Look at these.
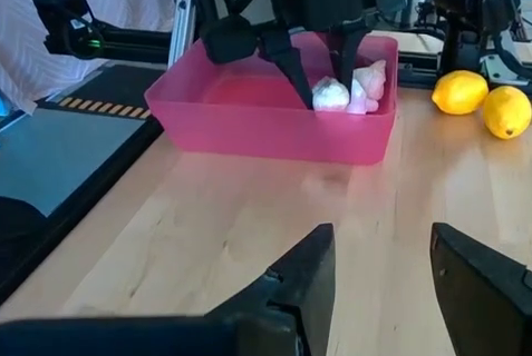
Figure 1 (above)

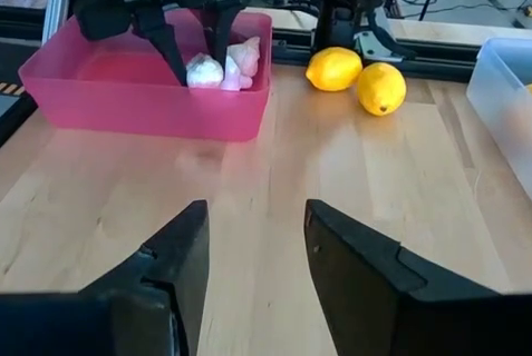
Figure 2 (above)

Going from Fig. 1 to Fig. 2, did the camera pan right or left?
Right
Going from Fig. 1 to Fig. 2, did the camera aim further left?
No
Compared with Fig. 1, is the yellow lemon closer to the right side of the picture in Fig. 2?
No
